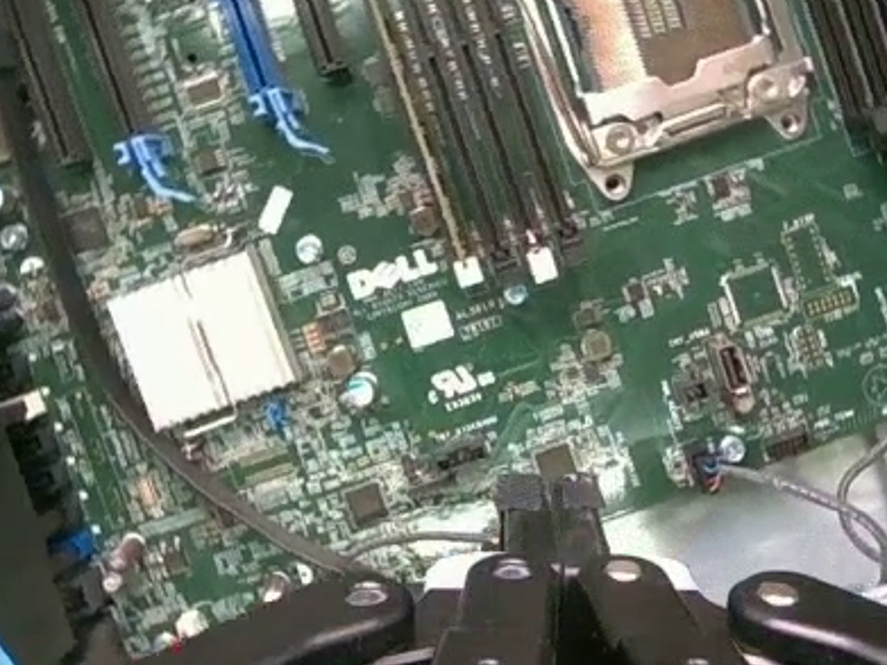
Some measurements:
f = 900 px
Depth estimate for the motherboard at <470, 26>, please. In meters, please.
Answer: 0.26 meters, roughly.
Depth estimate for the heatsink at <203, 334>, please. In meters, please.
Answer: 0.26 meters, roughly.
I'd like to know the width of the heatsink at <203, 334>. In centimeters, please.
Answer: roughly 5 centimeters
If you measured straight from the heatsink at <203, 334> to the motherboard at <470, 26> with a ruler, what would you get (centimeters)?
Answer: Just about 12 centimeters.
